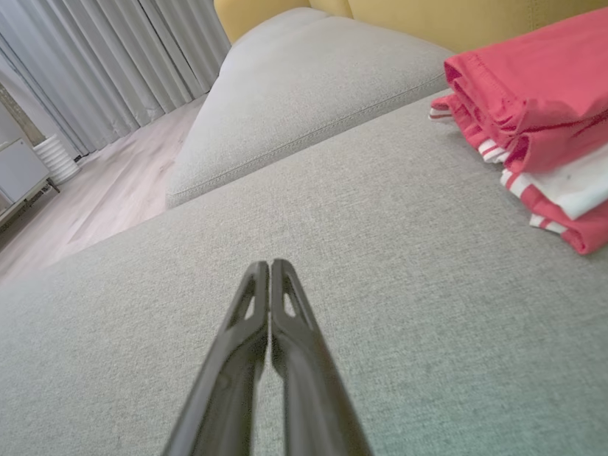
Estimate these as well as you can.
| the spot at pixel (468, 194) depth from viewpoint | 8.9 inches |
| the spot at pixel (520, 64) observed depth | 8.8 inches |
| more remote of the spot at pixel (572, 81) and the spot at pixel (147, 314) | the spot at pixel (147, 314) |
| depth of the spot at pixel (88, 384) | 8.7 inches |
| the spot at pixel (520, 64) → the spot at pixel (572, 81) length | 1.6 inches |
